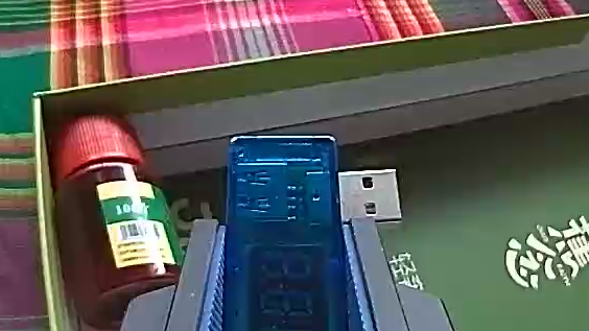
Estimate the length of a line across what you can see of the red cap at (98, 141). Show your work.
Real size ≈ 2.5 cm
Endpoints: (50, 155), (132, 133)
Apparent size = √((132 − 50)² + (155 − 133)²) = 85 px
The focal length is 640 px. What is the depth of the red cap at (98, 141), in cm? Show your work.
Distance = focal length × real size / apparent size = 640 × 2.5 / 85 = 18.8 cm
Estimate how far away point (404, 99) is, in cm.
22.2
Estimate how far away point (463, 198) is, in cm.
20.6
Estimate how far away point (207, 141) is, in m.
0.203
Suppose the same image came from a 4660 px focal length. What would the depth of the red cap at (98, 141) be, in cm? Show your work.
Distance = focal length × real size / apparent size = 4660 × 2.5 / 85 = 137.1 cm
